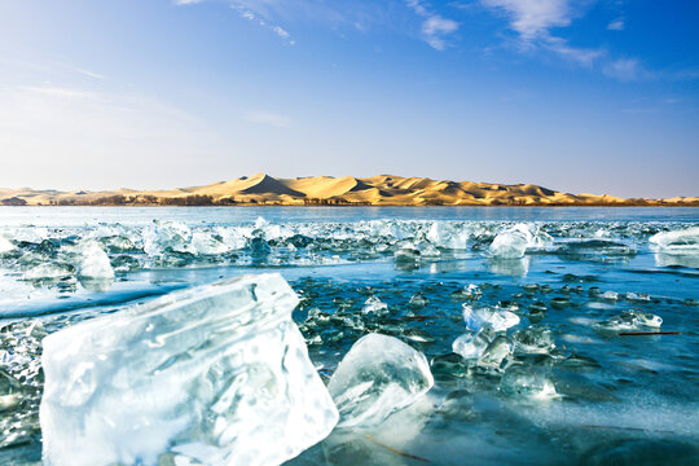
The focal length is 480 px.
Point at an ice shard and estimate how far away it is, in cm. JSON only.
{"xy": [378, 379], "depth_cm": 67.0}
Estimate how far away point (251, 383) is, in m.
0.566
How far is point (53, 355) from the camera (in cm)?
53.6
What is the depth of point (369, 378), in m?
0.673
